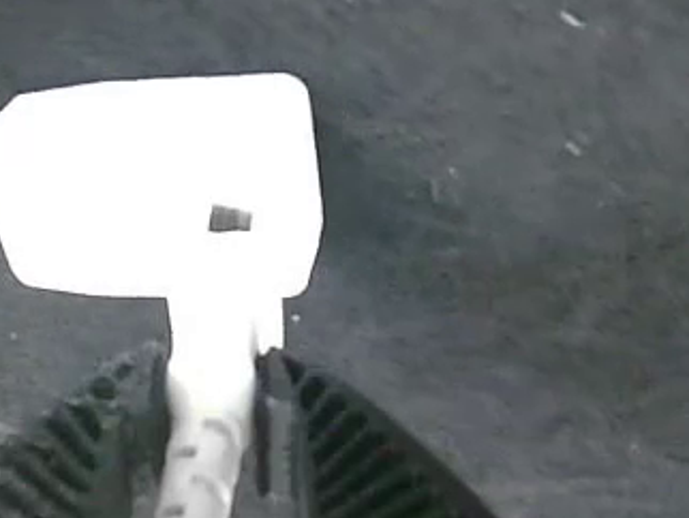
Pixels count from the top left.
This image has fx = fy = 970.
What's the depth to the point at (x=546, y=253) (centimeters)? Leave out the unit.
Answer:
16.1
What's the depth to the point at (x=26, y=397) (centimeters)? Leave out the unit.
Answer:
19.9
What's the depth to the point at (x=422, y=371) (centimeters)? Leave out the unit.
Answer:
18.1
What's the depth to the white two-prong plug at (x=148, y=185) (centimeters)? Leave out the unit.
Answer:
13.6
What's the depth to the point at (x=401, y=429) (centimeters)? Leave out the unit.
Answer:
11.6
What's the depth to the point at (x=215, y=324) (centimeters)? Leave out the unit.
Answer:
13.5
